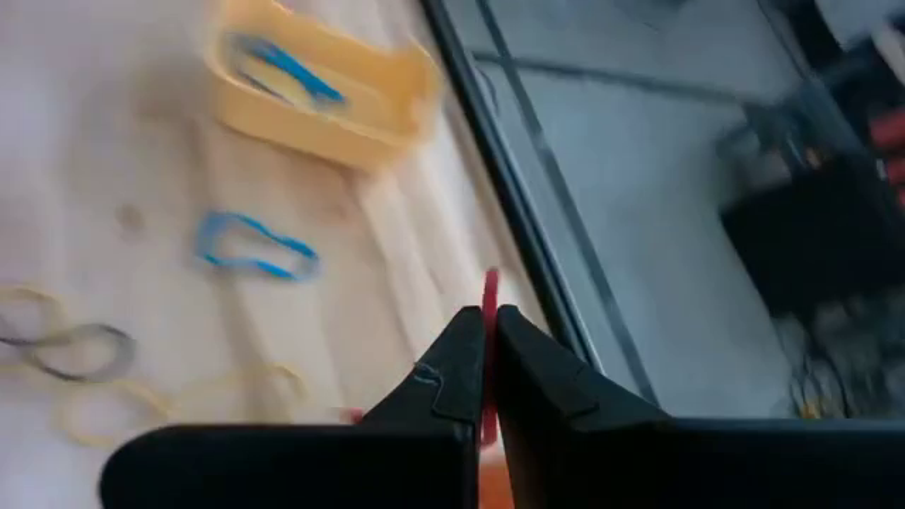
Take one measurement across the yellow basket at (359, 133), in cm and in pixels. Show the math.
True span ≈ 15.1 cm
Edges: (206, 52), (433, 119)
Span in the image = √((433 − 206)² + (119 − 52)²) = 237 px
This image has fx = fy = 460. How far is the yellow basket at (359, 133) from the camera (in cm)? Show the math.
Depth = focal length × true span ÷ span in the image = 460 × 15.1 ÷ 237 = 29.3 cm
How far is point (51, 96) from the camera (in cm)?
27.1
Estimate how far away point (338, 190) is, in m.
0.343
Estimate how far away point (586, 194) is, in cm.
193.1
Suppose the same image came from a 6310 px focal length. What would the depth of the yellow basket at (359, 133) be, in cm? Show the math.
Depth = focal length × true span ÷ span in the image = 6310 × 15.1 ÷ 237 = 402.0 cm
